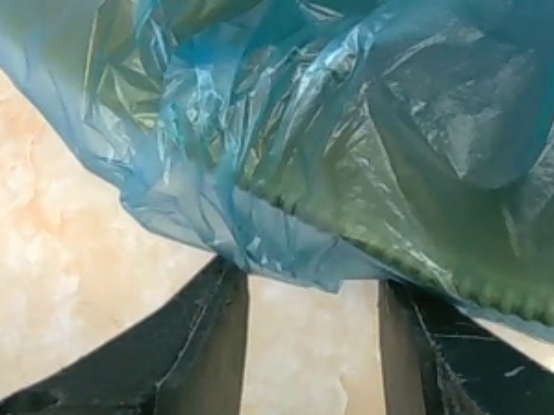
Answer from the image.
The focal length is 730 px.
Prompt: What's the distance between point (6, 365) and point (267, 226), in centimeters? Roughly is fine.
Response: About 41 cm

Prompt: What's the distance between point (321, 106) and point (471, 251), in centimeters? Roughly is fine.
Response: About 3 cm

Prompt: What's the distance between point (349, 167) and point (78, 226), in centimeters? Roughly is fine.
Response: About 39 cm

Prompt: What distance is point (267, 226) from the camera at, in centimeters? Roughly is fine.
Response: About 12 cm

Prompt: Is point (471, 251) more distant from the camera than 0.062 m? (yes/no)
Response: Yes

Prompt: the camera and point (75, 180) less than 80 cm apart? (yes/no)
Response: Yes

